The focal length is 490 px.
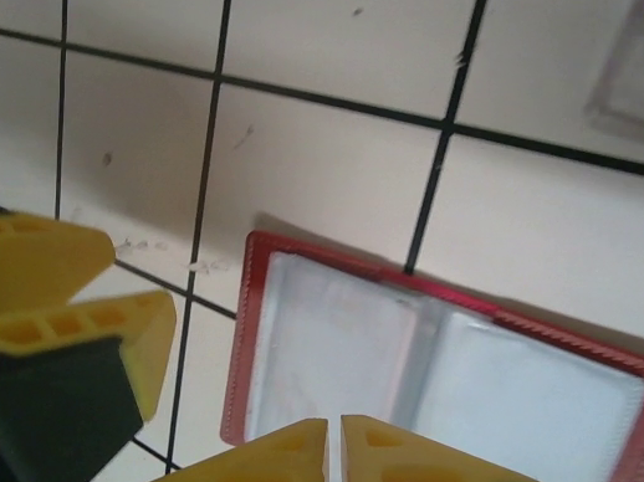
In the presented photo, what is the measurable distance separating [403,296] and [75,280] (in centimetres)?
12.6

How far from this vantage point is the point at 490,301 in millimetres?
167

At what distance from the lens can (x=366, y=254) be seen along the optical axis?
18.7 cm

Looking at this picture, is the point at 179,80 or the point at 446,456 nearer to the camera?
the point at 446,456

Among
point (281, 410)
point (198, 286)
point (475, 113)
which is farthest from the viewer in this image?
point (198, 286)

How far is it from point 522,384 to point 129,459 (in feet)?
0.743

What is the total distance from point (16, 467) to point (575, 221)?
0.563 ft

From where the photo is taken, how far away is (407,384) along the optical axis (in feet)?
0.587

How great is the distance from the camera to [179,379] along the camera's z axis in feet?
0.808

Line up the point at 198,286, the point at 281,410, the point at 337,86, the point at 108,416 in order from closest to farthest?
1. the point at 108,416
2. the point at 337,86
3. the point at 281,410
4. the point at 198,286

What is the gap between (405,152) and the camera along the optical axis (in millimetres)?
174

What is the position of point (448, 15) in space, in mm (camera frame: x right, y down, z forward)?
(41, -73, 161)

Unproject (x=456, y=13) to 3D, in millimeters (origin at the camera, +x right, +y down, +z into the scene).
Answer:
(43, -73, 159)

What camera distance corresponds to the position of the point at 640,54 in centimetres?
13.7

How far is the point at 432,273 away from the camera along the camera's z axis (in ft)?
0.576

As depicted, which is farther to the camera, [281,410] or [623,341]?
[281,410]

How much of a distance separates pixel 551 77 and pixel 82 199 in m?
0.227

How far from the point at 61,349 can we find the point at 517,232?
139mm

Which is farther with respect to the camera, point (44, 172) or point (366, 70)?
point (44, 172)

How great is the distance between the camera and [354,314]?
0.601 ft

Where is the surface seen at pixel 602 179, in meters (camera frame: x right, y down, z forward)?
(0.084, -0.018, 0.146)

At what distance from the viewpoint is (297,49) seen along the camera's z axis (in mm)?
188
